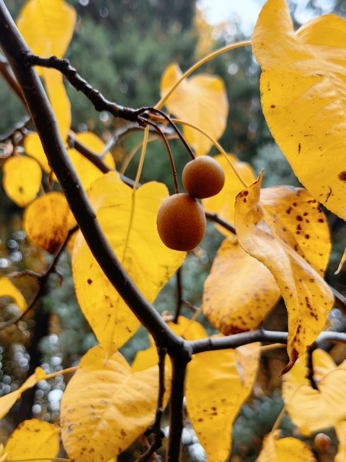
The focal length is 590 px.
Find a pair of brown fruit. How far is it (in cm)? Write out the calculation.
Position in the image: (187, 207)
Edge pixels: (170, 247), (211, 157)
Apparent size = √((211 - 170)² + (247 - 157)²) = 99 px
Physical size ≈ 2.7 cm
Distance = focal length × physical size / apparent size = 590 × 2.7 / 99 = 16.1 cm
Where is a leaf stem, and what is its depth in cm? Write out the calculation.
Position in the image: (199, 65)
Edge pixels: (154, 106), (250, 40)
Apparent size = √((250 - 154)² + (106 - 40)²) = 116 px
Physical size ≈ 3.5 cm
Distance = focal length × physical size / apparent size = 590 × 3.5 / 116 = 17.8 cm
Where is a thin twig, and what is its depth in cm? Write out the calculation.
Position in the image: (158, 409)
Edge pixels: (147, 459), (164, 347)
Apparent size = √((164 - 147)² + (459 - 347)²) = 113 px
Physical size ≈ 3.0 cm
Distance = focal length × physical size / apparent size = 590 × 3.0 / 113 = 15.7 cm
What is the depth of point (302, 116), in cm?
12.8
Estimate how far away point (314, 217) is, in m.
0.159
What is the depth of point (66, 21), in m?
0.214
